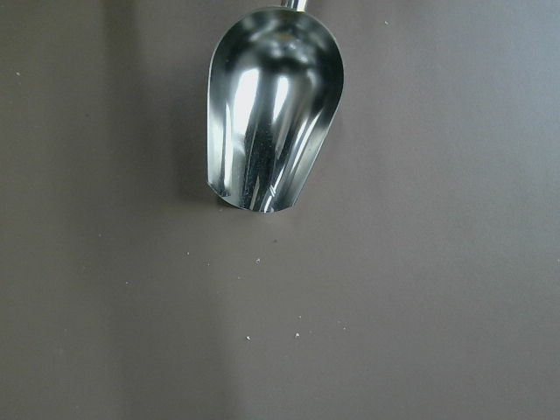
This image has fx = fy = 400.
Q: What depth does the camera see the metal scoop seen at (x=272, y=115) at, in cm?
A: 30.6 cm
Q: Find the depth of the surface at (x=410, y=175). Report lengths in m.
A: 0.331 m
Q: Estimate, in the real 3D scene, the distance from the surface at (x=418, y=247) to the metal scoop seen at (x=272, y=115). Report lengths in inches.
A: 6.2 in
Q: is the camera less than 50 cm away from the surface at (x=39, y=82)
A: yes
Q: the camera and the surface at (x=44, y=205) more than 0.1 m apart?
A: yes
